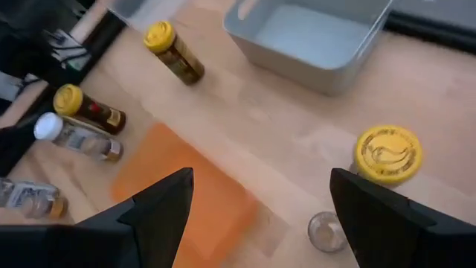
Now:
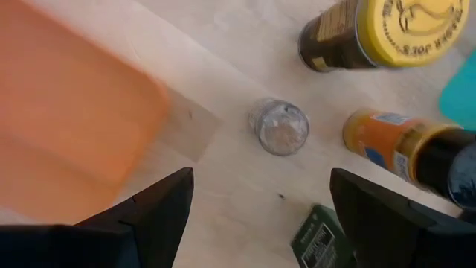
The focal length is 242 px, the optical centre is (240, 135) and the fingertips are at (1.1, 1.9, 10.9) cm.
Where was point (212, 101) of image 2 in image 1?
[283, 211]
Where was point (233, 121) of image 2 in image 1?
[299, 228]
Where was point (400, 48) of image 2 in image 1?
[378, 171]
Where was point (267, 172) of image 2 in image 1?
out of view
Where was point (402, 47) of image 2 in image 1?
[379, 170]
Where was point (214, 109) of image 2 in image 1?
[284, 216]
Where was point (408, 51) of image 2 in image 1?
[384, 173]
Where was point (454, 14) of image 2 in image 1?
[410, 152]
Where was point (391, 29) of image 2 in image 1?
[368, 161]
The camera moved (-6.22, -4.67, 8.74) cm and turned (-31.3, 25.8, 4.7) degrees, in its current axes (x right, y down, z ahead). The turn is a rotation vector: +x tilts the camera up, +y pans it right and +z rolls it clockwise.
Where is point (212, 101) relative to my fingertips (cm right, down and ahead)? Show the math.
Same point in image 1: (283, 211)
Lens distortion: small
Without the rotation = (283, 211) rotated by (31.3, -25.8, -4.7) degrees = (170, 74)
Parallax in x = 170 - 212 = -42 px
Pixels from centre = 170 - 240 = -70 px
Depth = (focal length * move right - pixels from centre * move ahead) / parallax = (242 * (-6.22) - (-70) * 8.74) / (-42) = (-1505.24 - (-611.8)) / (-42) = -893.44 / (-42) = 21.3 cm
Right of the camera = (x - centre x) * depth / focal length = (212 - 240) * 21.3 / 242 = -2.5 cm
Down from the camera = (y - centre y) * depth / focal length = (101 - 135) * 21.3 / 242 = -3.0 cm
Offset = (right, down, depth) - fingertips = (-2.5, -3.0, 21.3) - (1.1, 1.9, 10.9) = (-3.6, -4.9, 10.4) cm
Between the fingers? no
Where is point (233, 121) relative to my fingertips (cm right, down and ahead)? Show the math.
Same point in image 1: (299, 228)
Lens distortion: small
Without the rotation = (299, 228) rotated by (31.3, -25.8, -4.7) degrees = (187, 89)
Parallax in x = 187 - 233 = -46 px
Pixels from centre = 187 - 240 = -53 px
Depth = (focal length * move right - pixels from centre * move ahead) / parallax = (242 * (-6.22) - (-53) * 8.74) / (-46) = (-1505.24 - (-463.22)) / (-46) = -1042.02 / (-46) = 22.7 cm
Right of the camera = (x - centre x) * depth / focal length = (233 - 240) * 22.7 / 242 = -0.7 cm
Down from the camera = (y - centre y) * depth / focal length = (121 - 135) * 22.7 / 242 = -1.3 cm
Offset = (right, down, depth) - fingertips = (-0.7, -1.3, 22.7) - (1.1, 1.9, 10.9) = (-1.8, -3.2, 11.8) cm
Between the fingers? no
